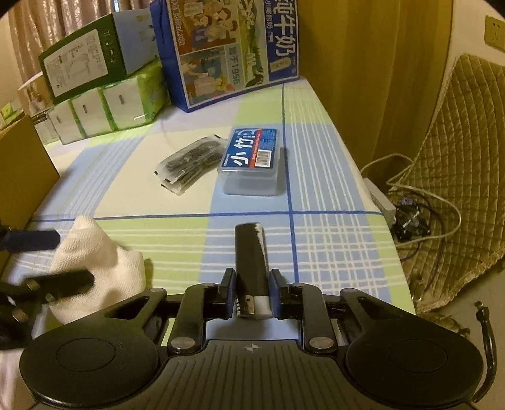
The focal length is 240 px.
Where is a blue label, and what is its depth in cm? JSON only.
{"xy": [251, 148], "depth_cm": 23.1}
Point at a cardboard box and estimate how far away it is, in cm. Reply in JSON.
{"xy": [111, 47], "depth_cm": 25.6}
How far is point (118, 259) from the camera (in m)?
0.175
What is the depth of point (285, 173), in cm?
25.2
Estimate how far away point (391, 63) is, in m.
0.451
